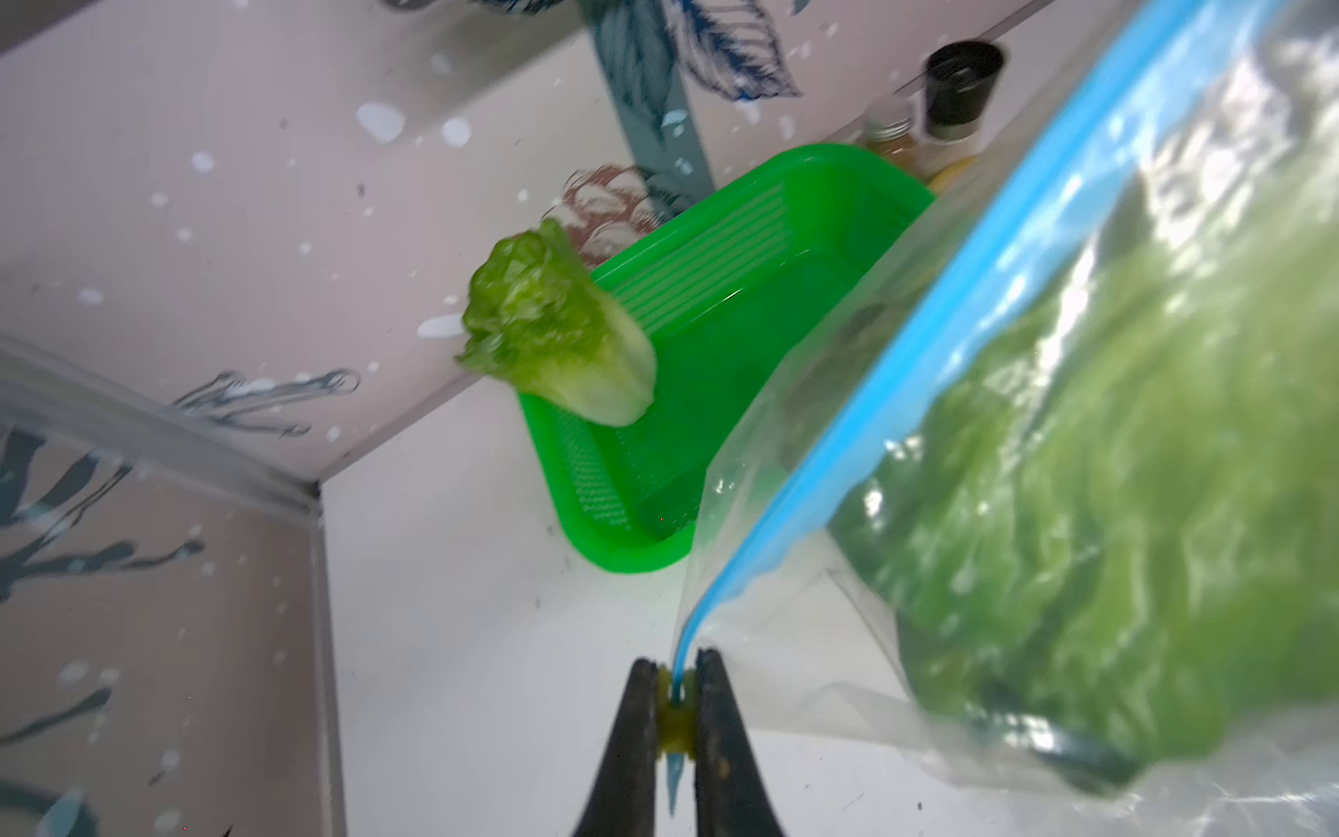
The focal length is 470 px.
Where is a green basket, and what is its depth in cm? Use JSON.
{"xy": [725, 347], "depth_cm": 48.1}
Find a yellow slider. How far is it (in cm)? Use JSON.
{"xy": [678, 718], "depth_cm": 8.3}
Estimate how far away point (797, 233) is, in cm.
49.4
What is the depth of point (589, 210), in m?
0.55
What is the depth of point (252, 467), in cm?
53.3
